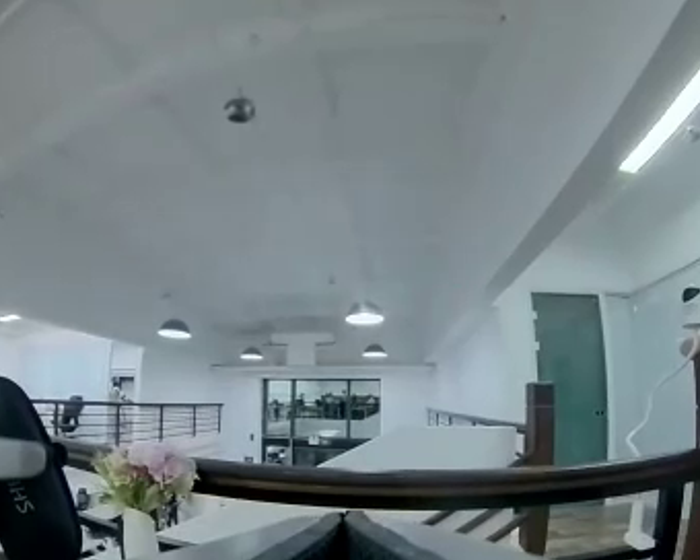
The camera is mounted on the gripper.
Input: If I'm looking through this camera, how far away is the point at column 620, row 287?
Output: In camera coordinates, the point at column 620, row 287 has a depth of 9.2 feet.
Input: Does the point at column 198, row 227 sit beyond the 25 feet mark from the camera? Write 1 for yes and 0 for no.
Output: 0
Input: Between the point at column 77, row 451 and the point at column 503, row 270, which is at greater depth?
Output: Comparing the point at column 77, row 451 with the point at column 503, row 270, the object at greater depth is the point at column 503, row 270.
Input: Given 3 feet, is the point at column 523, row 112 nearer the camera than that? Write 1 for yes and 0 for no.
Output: 0
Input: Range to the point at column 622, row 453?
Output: The scene depth at the point at column 622, row 453 is 7.0 feet.
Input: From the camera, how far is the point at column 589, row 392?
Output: The depth of the point at column 589, row 392 is 8.4 feet.
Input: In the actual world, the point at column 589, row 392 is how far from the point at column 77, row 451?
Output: The actual distance between the point at column 589, row 392 and the point at column 77, row 451 is close to 12.4 feet.
